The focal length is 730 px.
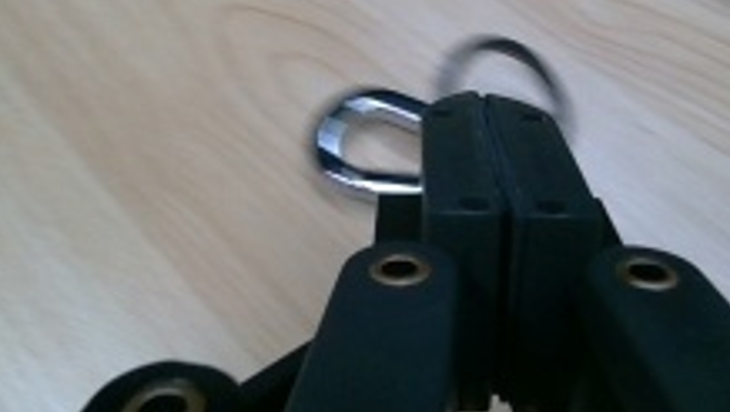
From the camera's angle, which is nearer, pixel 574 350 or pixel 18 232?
pixel 574 350

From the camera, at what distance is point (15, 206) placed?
0.512 ft

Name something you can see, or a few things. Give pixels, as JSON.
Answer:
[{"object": "keyring clasp", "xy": [370, 142]}]

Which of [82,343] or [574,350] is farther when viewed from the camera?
[82,343]

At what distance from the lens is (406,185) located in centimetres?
14.3

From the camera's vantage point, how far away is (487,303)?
7.9cm

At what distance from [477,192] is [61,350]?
0.307ft

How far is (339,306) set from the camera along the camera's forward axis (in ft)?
0.226

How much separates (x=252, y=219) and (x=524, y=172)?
0.075 m

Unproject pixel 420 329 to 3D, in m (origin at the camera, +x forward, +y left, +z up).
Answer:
(0.065, -0.005, -0.011)

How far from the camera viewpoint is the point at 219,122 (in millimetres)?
158

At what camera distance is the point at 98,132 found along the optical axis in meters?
0.162

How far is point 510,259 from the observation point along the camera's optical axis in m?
0.079

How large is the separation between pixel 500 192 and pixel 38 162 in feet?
0.381

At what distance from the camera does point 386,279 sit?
0.073 metres

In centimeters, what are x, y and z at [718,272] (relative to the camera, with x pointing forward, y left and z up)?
(12.7, -6.3, -1.2)

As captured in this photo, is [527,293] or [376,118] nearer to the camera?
[527,293]
